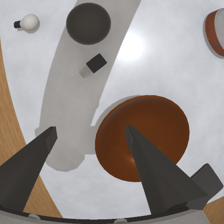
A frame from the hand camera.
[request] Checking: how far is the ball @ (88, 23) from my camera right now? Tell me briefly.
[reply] Looking through the camera, the ball @ (88, 23) is about 138 mm away.
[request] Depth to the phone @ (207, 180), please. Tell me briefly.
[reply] The phone @ (207, 180) sits 282 mm from the camera.
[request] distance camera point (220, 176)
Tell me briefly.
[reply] The range from the camera to point (220, 176) is 294 mm.
